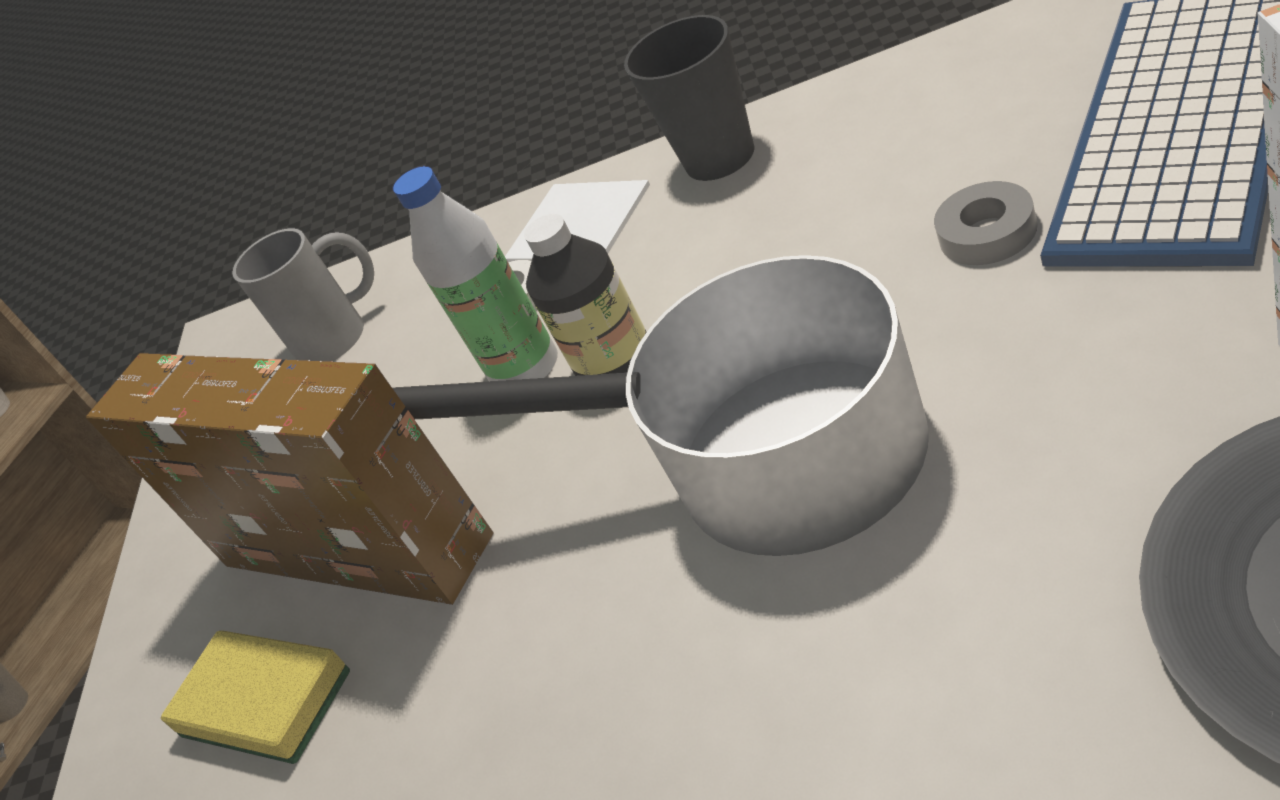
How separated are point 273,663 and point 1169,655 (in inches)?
21.43

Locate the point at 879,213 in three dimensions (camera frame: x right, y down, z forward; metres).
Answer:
(0.182, -0.142, 0.982)

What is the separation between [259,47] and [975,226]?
3.069m

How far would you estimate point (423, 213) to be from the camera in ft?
2.951

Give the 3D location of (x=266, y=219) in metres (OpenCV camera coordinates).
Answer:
(-0.817, -0.395, 2.829)

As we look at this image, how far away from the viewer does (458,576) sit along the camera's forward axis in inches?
33.89

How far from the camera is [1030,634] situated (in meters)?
0.685

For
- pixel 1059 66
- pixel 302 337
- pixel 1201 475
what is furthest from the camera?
pixel 302 337

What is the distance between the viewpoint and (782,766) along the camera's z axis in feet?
2.246

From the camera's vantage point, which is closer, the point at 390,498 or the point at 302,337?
the point at 390,498

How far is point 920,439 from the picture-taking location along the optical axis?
78.7 cm

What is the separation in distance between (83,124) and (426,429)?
3.123 metres

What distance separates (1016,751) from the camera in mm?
642

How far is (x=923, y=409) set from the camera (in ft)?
2.655

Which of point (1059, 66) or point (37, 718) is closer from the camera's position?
point (1059, 66)

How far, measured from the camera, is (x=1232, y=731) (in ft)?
1.952

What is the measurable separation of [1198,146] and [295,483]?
642 mm
